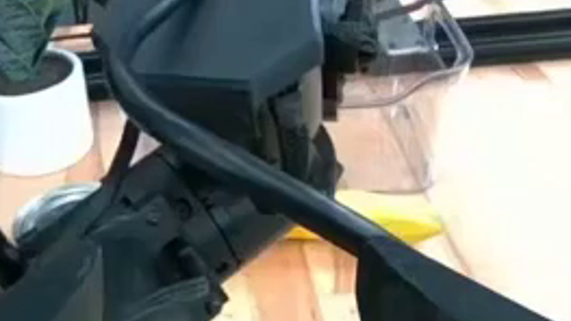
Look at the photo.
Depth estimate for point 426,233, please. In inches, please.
about 19.6 in

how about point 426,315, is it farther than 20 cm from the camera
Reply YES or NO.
NO

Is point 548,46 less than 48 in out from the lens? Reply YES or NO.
YES

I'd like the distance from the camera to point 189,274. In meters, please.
about 0.240 m

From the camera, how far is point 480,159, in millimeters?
about 577 mm

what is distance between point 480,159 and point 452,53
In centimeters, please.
about 8.5 cm

